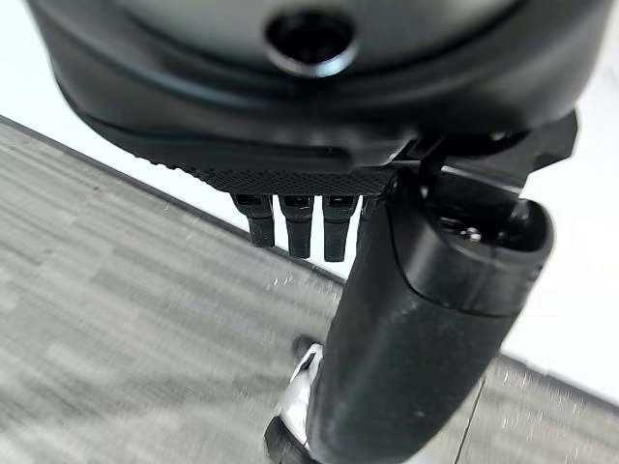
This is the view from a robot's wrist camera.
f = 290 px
Q: What's the depth to the spot at pixel (x=170, y=365)?
A) 43.5 cm
B) 62.0 cm
C) 30.5 cm
D) 21.4 cm
A: B
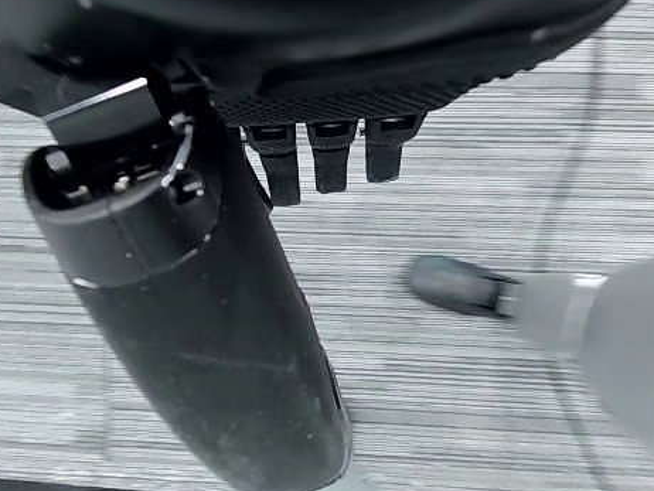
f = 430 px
Q: What's the depth to the spot at pixel (x=310, y=360)?
A) 4.2 cm
B) 8.9 cm
A: B
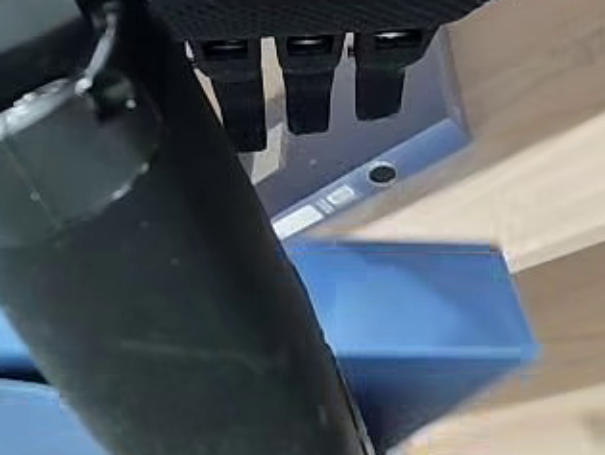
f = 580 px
Q: What's the depth to the spot at pixel (x=554, y=175)?
A) 13.8 cm
B) 38.1 cm
C) 22.9 cm
D) 8.3 cm
A: B
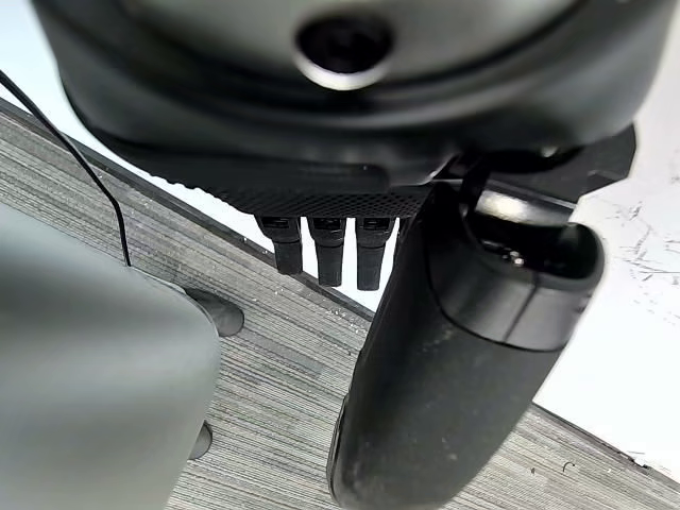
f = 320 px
Q: What's the depth to the spot at pixel (x=357, y=170)?
A) 1.2 cm
B) 3.6 cm
C) 2.1 cm
D) 6.2 cm
A: D
